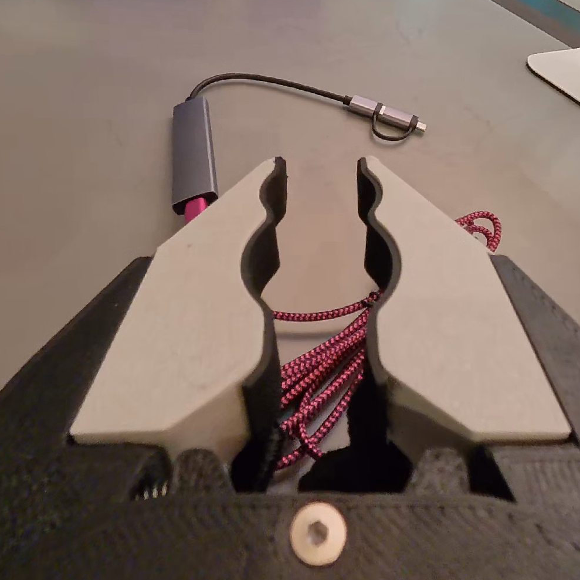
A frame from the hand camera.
Which is farther from the spot the photo was taken from, the spot at pixel <241, 369> or the spot at pixel <396, 43>? Answer in a sentence. Between the spot at pixel <241, 369> and the spot at pixel <396, 43>, the greater distance from the camera belongs to the spot at pixel <396, 43>.
What depth would a depth sensor at the camera report for the spot at pixel <392, 20> in cm? Answer in a sentence. From the viewpoint of this photo, the spot at pixel <392, 20> is 43.2 cm away.
Camera distance of the spot at pixel <464, 257> in cm? Answer in a sentence. The range from the camera to the spot at pixel <464, 257> is 9.1 cm.
Looking at this photo, is the spot at pixel <323, 164> or the spot at pixel <58, 203> farther from where the picture was taken? Answer in a sentence. Between the spot at pixel <323, 164> and the spot at pixel <58, 203>, the more distant from the lens is the spot at pixel <323, 164>.
please estimate depth for the spot at pixel <311, 194>
Report lengths in cm. Answer in a sentence. Relative to the camera, the spot at pixel <311, 194> sits at a depth of 26.7 cm.
How far are the spot at pixel <392, 20> and the spot at pixel <464, 257> from each other in cm? Answer in a sentence. Measured point to point, the spot at pixel <392, 20> and the spot at pixel <464, 257> are 44.1 cm apart.
I want to know how far the spot at pixel <396, 43> is from the spot at pixel <311, 194>. Report lengths in cm. Answer in a sentence. The distance separating the spot at pixel <396, 43> and the spot at pixel <311, 194> is roughly 23.7 cm.
Estimate the real-world distance between the spot at pixel <241, 369> and the spot at pixel <58, 203>. Report lengths in cm. Answer in a sentence. From the spot at pixel <241, 369> to the spot at pixel <58, 203> it is 20.6 cm.
